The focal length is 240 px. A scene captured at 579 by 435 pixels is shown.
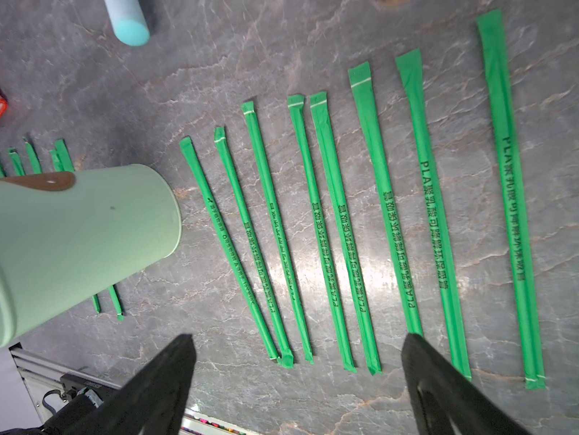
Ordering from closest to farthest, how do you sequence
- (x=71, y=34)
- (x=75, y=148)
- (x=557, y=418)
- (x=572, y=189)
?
(x=572, y=189) → (x=557, y=418) → (x=71, y=34) → (x=75, y=148)

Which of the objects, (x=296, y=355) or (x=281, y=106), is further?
(x=296, y=355)

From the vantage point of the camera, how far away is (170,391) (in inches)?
3.40

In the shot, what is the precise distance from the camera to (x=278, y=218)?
0.715 ft

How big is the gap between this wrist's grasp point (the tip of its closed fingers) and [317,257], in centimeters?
12.6

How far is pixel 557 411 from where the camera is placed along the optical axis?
17.6cm

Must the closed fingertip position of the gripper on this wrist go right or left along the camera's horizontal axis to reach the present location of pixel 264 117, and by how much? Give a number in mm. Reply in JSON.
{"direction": "left", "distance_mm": 24}

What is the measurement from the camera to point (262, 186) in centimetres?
22.1

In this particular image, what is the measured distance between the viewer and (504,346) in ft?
0.586

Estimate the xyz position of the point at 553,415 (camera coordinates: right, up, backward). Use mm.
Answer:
(195, -137, -178)

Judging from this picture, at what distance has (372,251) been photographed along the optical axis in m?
0.198

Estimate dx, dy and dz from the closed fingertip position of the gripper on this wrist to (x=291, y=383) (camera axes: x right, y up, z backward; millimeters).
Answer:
(0, -120, -175)

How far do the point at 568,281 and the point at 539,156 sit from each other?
0.080 m

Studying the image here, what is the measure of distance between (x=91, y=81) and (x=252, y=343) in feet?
1.050

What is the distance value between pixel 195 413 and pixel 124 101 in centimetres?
39.5

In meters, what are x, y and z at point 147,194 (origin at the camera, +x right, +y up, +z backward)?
(-0.138, 0.021, -0.241)

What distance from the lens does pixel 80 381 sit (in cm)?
47.4

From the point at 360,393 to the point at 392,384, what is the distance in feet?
0.115

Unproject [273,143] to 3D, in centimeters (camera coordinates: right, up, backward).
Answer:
(-1.3, 5.9, -20.6)

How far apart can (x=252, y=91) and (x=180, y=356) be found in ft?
0.597

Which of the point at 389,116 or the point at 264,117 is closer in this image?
the point at 389,116

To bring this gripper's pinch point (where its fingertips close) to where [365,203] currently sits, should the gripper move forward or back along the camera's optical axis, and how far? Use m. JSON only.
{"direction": "forward", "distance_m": 0.094}

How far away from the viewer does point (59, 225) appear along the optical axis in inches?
7.01

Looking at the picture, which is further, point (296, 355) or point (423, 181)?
point (296, 355)

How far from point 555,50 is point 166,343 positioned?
1.488 feet

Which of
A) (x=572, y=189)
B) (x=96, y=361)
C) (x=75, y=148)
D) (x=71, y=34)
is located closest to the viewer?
(x=572, y=189)

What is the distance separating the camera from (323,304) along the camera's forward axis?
0.229 m
